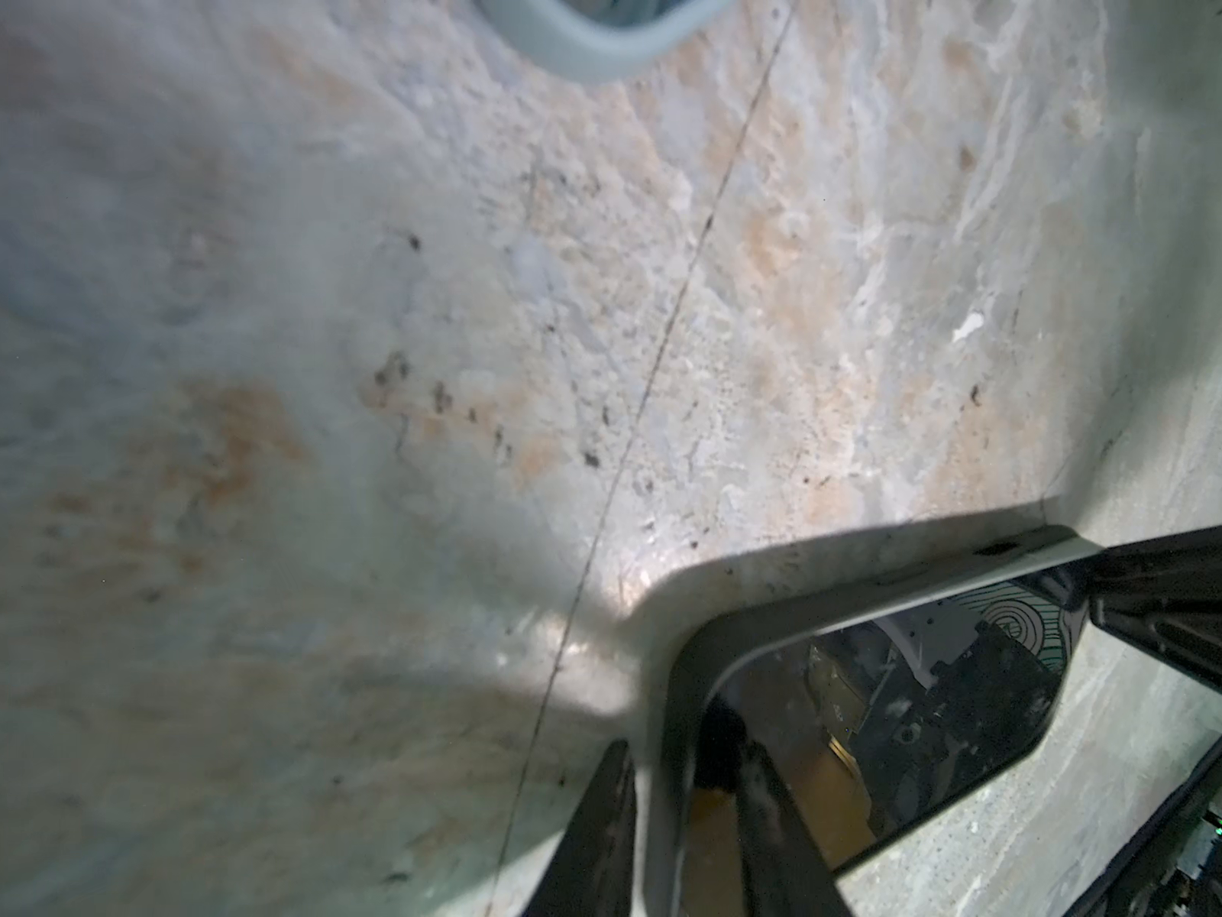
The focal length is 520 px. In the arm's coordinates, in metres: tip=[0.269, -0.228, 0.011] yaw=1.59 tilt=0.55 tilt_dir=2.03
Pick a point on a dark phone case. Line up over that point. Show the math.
Dark phone case: at (677, 675)
Spot straight below the gripper: (677, 770)
Gap right in the image ≈ 0.002 m
Gap up in the image ≈ 0.015 m
Image right, in the arm's axes = (cos(yaw), sin(yaw)) = (cos(1.59), sin(1.59)) = (-0.019, 1.000)
Image up, in the arm's axes = (-sin(yaw), cos(yaw)) = (-1.000, -0.019)
Move = gap right × image right + gap up × image up = 0.002 × (-0.019, 1.000) + 0.015 × (-1.000, -0.019) = (-0.015, 0.002) m
Goal = tip + move = (0.269, -0.228) + (-0.015, 0.002) = (0.254, -0.226) m
Distance to move = √((-0.015)² + 0.002²) = 0.015 m
Lined up before the move (within 0.02 m)? 0.015 < 0.02, so yes
